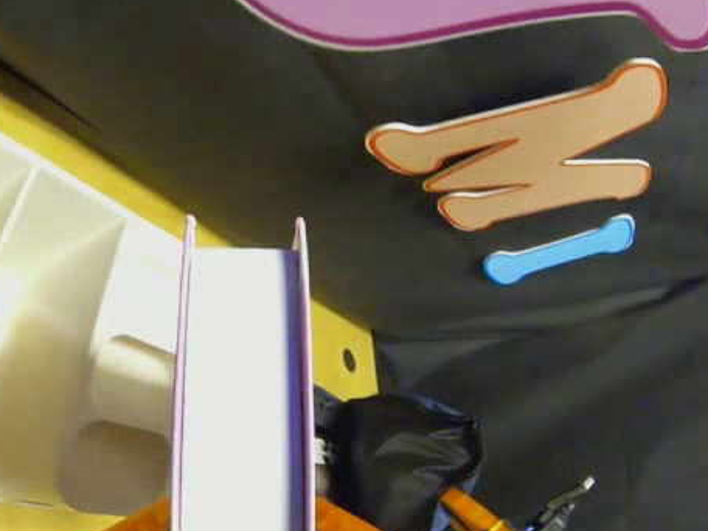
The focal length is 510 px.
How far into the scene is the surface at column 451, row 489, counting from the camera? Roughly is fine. around 56 cm
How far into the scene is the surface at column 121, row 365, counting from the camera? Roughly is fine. around 30 cm
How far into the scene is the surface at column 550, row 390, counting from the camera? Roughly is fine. around 123 cm
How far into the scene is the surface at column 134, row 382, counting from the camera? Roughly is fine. around 30 cm
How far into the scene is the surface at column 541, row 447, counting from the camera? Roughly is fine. around 120 cm
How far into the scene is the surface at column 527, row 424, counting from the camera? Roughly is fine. around 122 cm
